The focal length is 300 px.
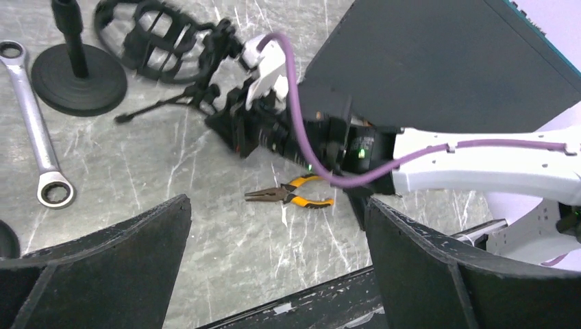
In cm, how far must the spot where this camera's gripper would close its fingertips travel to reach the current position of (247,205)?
33.1

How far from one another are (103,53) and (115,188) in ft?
0.658

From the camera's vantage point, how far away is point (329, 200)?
0.534 m

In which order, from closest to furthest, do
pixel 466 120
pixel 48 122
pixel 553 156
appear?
pixel 553 156
pixel 48 122
pixel 466 120

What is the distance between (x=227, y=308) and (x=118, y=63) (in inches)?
15.33

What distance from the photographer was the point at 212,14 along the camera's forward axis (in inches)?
21.95

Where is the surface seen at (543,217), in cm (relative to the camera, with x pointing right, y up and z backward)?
(31.6, -6.4, -36.4)

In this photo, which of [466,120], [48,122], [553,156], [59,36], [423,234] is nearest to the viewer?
[423,234]

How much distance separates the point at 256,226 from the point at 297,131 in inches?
8.51

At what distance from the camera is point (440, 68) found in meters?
0.533

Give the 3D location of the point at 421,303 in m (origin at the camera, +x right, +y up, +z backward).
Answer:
(0.038, -0.040, -0.085)

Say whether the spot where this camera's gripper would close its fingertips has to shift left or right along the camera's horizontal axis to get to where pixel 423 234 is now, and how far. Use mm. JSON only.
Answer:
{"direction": "right", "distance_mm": 49}

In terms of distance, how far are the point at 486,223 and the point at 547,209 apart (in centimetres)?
44.1

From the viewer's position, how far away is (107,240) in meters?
0.086

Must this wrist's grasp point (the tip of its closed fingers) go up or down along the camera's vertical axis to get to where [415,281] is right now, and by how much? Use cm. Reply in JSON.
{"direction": "down", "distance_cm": 1.7}

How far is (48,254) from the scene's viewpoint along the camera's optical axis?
7.5 centimetres

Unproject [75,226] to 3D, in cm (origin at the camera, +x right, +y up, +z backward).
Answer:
(-26.4, -7.4, -36.0)

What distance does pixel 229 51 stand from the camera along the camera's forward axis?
329mm

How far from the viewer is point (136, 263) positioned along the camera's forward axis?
95 millimetres

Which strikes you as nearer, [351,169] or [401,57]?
[351,169]

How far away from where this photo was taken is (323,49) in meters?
0.539

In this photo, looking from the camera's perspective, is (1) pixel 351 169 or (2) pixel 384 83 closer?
(1) pixel 351 169

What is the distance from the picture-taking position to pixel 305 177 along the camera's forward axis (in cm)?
52.4

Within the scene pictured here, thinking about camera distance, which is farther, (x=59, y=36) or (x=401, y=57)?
(x=401, y=57)

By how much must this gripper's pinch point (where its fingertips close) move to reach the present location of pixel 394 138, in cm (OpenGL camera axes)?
(12.9, 5.0, -19.7)

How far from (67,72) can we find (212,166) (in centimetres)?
22.8

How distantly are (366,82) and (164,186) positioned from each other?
404mm
